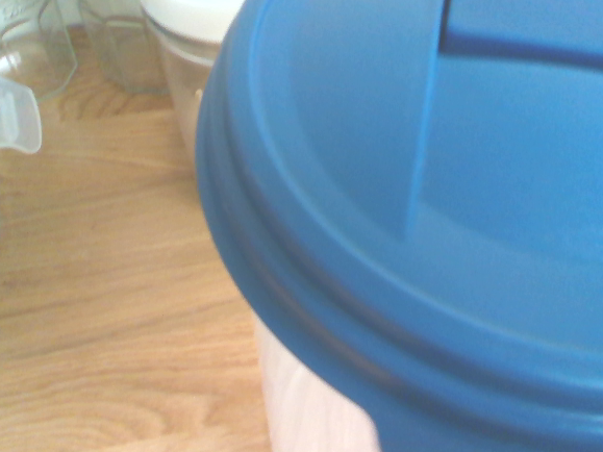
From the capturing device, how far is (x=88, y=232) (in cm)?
34.5

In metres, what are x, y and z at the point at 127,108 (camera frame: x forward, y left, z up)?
(0.393, 0.107, 0.072)

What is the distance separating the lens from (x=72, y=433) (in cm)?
28.7

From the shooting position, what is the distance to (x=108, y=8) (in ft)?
1.154

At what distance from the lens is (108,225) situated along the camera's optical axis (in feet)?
1.140

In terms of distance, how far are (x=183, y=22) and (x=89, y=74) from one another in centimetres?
19.2

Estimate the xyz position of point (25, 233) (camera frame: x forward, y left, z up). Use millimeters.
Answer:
(342, 148, -4)

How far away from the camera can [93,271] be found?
33.2cm

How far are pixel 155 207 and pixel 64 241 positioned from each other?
0.051 metres

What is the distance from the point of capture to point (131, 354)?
30.8 cm

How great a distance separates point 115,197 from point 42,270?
5.6 cm

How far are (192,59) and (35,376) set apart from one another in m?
0.166

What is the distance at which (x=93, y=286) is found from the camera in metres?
0.327

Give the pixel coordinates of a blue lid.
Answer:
(441,214)

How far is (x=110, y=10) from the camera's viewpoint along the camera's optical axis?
353 millimetres

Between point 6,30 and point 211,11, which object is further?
point 6,30

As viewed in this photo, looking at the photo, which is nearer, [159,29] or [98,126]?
[159,29]
